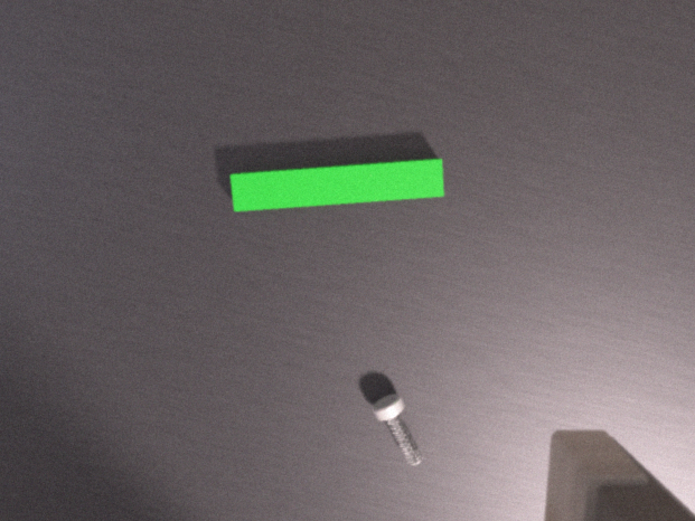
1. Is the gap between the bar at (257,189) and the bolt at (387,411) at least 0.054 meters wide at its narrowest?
Yes
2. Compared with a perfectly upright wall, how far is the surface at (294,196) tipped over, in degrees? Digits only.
90
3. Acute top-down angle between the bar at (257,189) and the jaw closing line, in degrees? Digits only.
5
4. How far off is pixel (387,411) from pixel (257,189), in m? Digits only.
0.121
